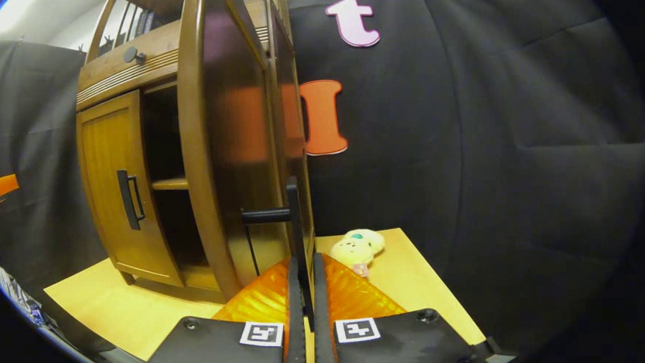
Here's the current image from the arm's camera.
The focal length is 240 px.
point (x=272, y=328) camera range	7.0 cm.
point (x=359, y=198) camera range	101.1 cm.
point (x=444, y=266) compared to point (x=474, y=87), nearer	Point (x=474, y=87).
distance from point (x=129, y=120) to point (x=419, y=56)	121.7 cm.
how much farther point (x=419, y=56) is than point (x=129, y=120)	56.4 cm.
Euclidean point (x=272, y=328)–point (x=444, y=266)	133.3 cm.
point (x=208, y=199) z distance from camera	11.9 cm.
